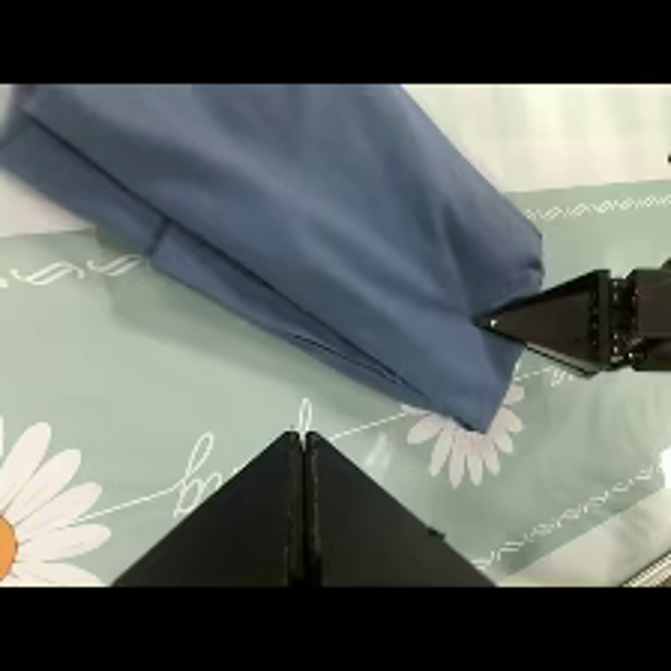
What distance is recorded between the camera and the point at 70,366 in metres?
0.33

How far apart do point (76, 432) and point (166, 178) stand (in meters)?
0.13

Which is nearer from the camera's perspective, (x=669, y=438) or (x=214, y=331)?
(x=214, y=331)

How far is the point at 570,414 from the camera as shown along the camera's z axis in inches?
21.54

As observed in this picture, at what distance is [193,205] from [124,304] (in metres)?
0.06

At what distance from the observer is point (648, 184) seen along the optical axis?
63.1 cm

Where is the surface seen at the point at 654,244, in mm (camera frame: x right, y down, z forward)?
(300, -91, 631)

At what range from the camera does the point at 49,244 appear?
329 mm

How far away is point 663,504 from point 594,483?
0.337ft

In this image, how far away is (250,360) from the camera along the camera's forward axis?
1.266ft

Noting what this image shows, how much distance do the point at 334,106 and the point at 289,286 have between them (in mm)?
112

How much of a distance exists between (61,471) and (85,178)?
0.448 feet

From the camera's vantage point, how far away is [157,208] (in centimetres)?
35.5

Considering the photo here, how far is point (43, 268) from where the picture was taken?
0.33 m

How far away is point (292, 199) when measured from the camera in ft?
1.29

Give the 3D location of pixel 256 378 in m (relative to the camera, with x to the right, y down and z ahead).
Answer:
(-0.030, 0.017, 0.387)

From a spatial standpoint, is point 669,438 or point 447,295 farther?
point 669,438

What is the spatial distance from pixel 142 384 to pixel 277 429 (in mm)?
81

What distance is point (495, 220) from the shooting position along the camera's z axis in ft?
1.57

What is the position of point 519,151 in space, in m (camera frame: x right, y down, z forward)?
(0.153, -0.145, 0.532)

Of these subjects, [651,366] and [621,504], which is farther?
[621,504]
